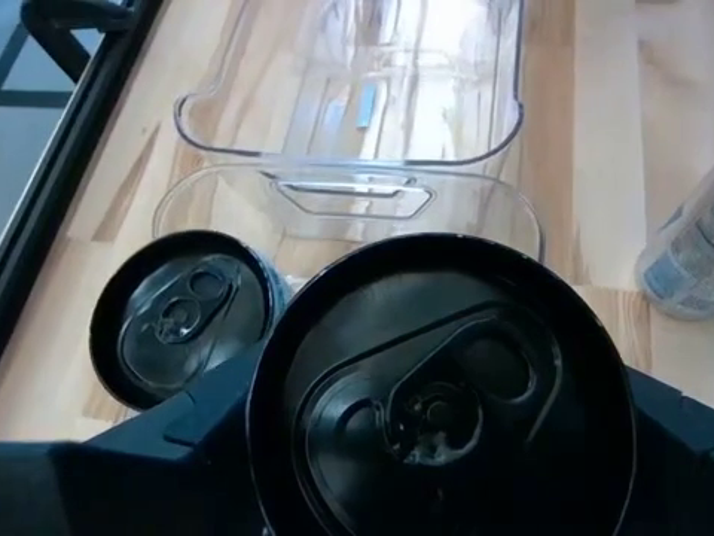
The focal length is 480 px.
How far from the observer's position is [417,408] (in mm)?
73

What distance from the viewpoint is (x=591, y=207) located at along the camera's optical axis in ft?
0.999

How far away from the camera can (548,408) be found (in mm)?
71

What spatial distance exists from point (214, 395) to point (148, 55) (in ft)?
1.436

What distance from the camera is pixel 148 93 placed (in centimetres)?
40.8

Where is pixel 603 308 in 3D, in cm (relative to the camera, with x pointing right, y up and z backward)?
(14.5, -2.4, -27.8)

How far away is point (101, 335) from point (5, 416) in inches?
9.32

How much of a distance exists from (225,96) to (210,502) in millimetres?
380

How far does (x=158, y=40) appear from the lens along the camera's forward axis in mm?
433

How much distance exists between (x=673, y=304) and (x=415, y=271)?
0.245m

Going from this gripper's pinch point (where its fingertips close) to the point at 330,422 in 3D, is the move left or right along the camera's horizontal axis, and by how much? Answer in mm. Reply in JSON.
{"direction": "left", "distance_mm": 18}

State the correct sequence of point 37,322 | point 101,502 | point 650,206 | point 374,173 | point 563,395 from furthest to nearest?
point 37,322 → point 650,206 → point 374,173 → point 563,395 → point 101,502

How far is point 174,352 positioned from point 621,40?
385mm

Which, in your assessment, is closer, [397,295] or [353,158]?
[397,295]

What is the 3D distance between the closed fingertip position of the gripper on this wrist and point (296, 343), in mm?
37

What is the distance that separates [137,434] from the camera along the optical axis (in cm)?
6.3

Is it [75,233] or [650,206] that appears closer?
[650,206]

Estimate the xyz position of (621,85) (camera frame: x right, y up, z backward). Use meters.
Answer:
(0.190, 0.131, -0.339)

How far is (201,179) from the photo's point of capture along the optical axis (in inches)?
14.29

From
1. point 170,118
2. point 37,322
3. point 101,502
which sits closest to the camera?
point 101,502

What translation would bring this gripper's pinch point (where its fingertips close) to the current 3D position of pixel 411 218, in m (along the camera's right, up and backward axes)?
(0.022, 0.053, -0.209)

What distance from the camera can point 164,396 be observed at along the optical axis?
0.430 ft

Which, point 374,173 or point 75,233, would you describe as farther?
point 75,233

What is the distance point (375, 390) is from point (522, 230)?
257 mm

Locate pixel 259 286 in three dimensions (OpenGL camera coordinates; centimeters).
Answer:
(-2.8, -0.5, -13.9)

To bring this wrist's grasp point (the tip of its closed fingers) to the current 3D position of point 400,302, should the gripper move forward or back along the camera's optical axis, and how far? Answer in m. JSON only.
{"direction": "back", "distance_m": 0.028}

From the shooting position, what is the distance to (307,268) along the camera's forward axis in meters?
0.318
